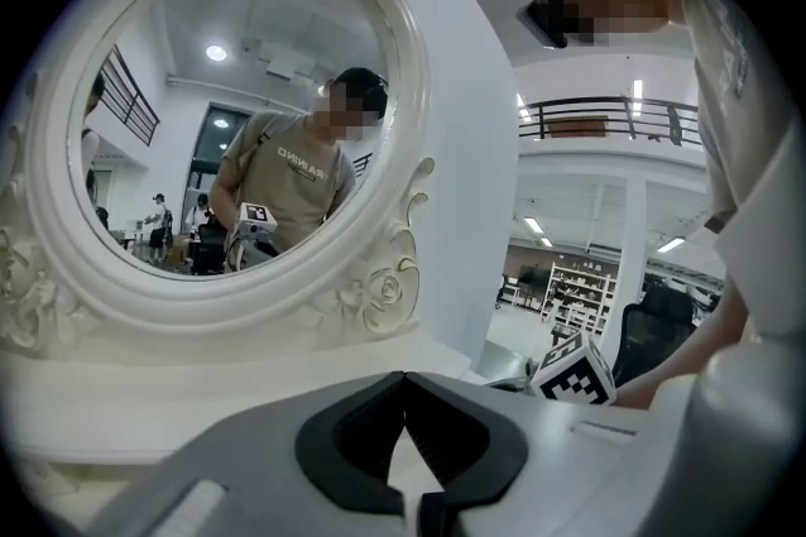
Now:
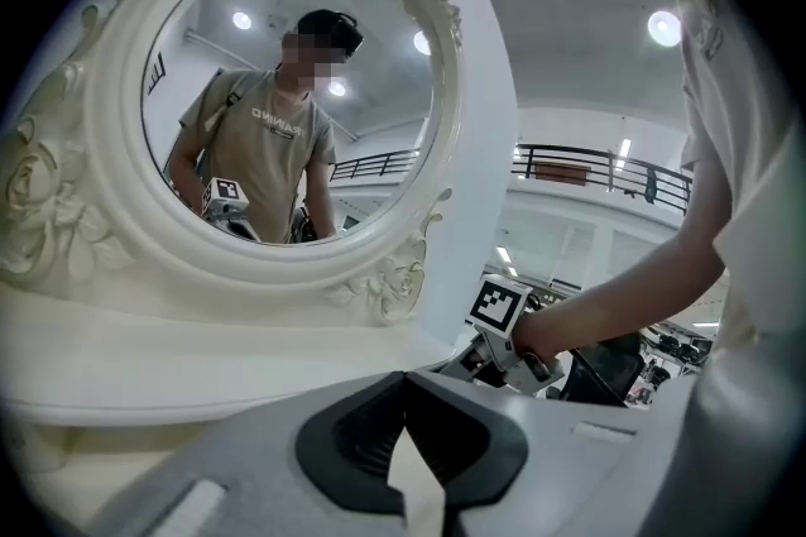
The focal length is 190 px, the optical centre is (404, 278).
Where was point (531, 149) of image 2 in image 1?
[540, 107]
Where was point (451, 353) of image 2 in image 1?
[463, 362]
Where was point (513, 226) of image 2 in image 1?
[538, 193]
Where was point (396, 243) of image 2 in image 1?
[364, 240]
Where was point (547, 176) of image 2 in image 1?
[564, 133]
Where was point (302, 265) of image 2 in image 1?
[237, 297]
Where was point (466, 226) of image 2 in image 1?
[473, 201]
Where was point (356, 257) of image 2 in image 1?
[306, 272]
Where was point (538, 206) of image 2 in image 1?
[561, 167]
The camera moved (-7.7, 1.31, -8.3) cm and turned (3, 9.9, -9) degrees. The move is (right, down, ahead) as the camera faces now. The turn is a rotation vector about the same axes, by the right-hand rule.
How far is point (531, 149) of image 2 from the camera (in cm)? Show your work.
Match in image 1: (540, 107)
Lens distortion: too large to triangulate
Estimated depth ~ 270.3 cm
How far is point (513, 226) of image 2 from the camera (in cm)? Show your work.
Match in image 1: (538, 193)
Lens distortion: too large to triangulate
Estimated depth ~ 369.4 cm
